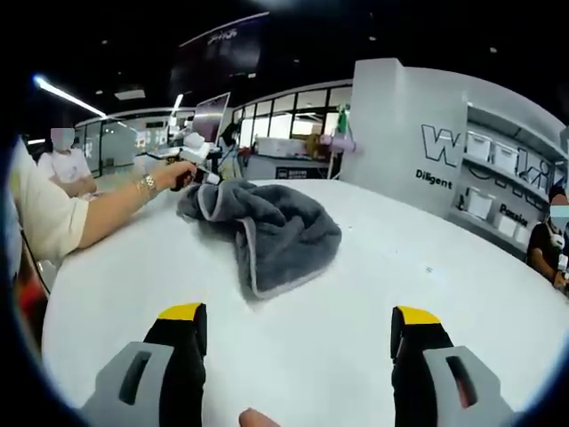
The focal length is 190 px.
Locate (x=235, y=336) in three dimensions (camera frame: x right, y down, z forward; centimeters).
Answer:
(-5.6, 10.6, 14.6)

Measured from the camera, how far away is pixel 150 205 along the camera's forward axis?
390mm

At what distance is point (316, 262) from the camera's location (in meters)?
0.25

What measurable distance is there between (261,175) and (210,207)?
7.417 feet

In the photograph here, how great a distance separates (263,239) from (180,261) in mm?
130

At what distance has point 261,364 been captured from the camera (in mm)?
124

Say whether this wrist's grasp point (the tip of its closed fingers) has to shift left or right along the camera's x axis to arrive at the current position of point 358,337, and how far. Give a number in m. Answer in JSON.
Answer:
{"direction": "right", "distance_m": 0.053}

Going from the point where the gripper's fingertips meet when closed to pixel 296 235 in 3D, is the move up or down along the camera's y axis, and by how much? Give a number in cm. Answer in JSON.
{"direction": "up", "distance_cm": 3.6}

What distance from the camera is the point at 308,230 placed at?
30.5cm

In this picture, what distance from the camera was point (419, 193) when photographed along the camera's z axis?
2.09 meters

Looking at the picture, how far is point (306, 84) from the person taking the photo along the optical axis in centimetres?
362.1

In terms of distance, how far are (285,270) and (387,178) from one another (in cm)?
259.0

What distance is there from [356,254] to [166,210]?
43.4 centimetres

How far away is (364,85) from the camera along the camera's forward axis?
6.944 ft

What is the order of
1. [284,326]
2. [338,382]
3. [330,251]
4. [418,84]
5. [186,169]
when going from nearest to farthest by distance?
1. [338,382]
2. [284,326]
3. [330,251]
4. [186,169]
5. [418,84]

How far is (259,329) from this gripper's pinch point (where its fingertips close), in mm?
73

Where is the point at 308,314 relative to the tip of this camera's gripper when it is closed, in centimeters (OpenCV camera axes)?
(0.3, 4.3, 5.8)

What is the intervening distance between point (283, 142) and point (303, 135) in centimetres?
70.9

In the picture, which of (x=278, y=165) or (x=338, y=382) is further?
(x=278, y=165)

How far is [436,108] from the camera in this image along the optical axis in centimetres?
157.7

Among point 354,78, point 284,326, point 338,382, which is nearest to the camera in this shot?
point 338,382

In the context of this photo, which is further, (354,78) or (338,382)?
(354,78)

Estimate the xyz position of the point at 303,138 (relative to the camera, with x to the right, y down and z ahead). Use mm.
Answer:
(134, -1356, 2811)

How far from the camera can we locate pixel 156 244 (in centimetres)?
25.2

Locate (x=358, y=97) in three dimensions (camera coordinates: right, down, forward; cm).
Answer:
(94.5, -186.9, 223.8)

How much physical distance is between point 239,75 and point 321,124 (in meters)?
3.60

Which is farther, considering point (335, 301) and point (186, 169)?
point (186, 169)
